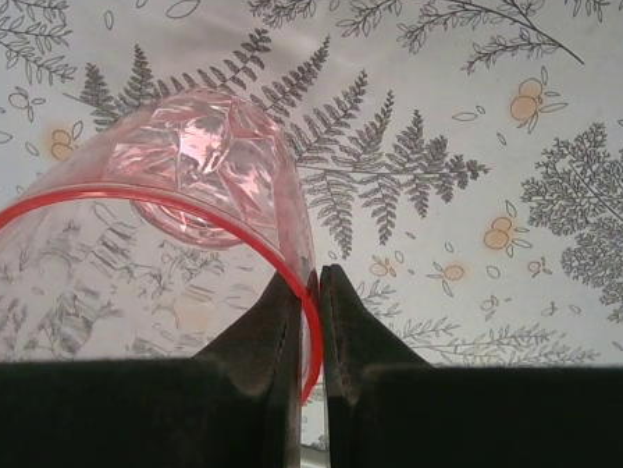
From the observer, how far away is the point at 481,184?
0.725ft

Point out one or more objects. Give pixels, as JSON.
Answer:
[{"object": "pink glass", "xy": [138, 248]}]

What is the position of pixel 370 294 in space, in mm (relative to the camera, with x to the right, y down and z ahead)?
(27, 28, 253)

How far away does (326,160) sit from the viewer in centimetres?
21.6

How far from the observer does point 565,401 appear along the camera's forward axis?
0.034 metres

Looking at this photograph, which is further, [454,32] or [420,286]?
[420,286]

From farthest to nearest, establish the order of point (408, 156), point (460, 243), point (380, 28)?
point (460, 243), point (408, 156), point (380, 28)

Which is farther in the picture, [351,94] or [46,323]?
[351,94]

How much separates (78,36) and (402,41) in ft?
0.376

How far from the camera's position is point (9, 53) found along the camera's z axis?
0.193 m

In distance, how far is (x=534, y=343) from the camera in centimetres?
27.0

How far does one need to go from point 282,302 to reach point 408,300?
15.4 cm

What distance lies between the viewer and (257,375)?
7.5cm

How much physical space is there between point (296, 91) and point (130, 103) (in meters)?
0.063

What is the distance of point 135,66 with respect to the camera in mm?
196

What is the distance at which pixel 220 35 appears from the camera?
0.621 feet

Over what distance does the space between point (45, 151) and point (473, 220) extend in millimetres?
177

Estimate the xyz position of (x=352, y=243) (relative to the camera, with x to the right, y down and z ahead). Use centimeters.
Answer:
(1.8, 0.4, 23.8)
